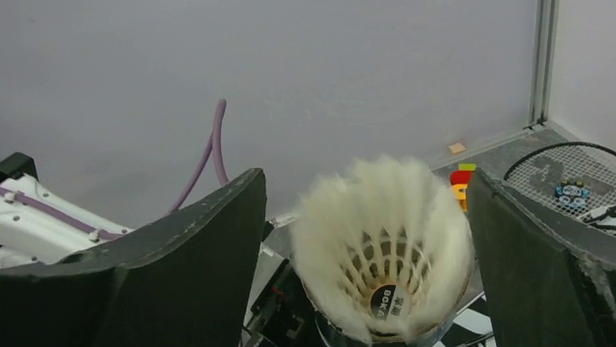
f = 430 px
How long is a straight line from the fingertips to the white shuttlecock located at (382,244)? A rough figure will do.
Approximately 4 cm
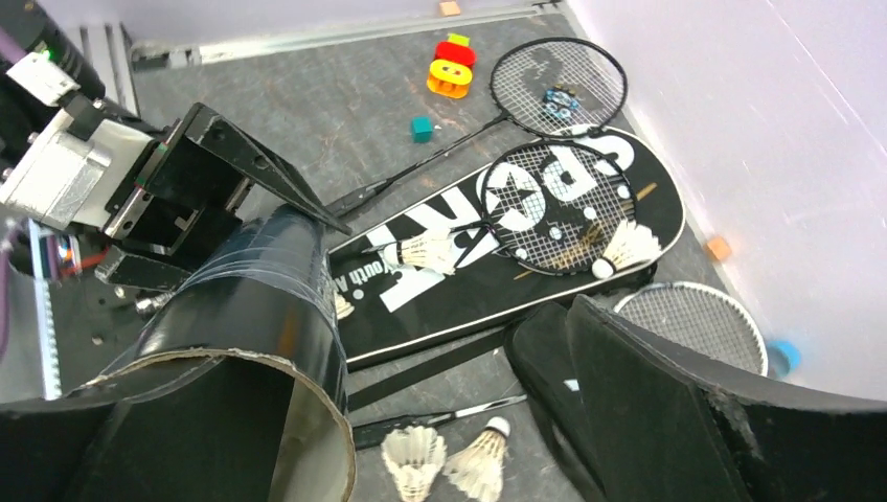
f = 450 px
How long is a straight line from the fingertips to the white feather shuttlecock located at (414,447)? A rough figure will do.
Approximately 37 cm
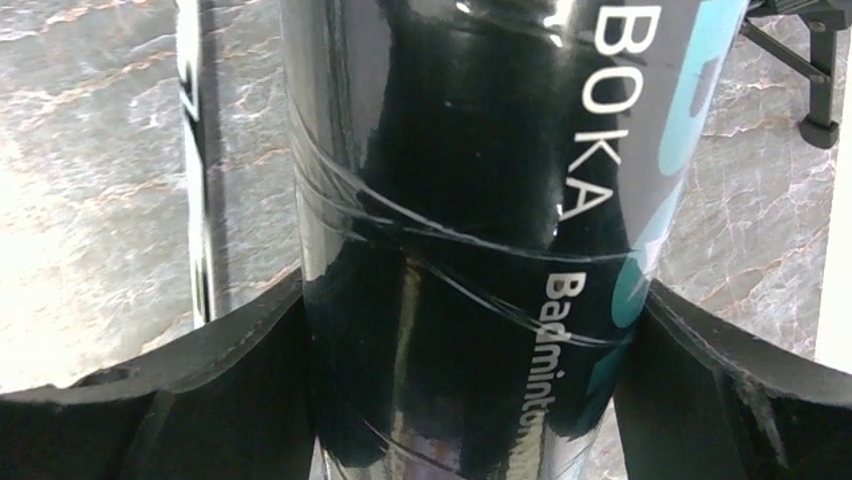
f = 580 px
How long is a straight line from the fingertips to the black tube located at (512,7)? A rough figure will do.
Approximately 9 cm
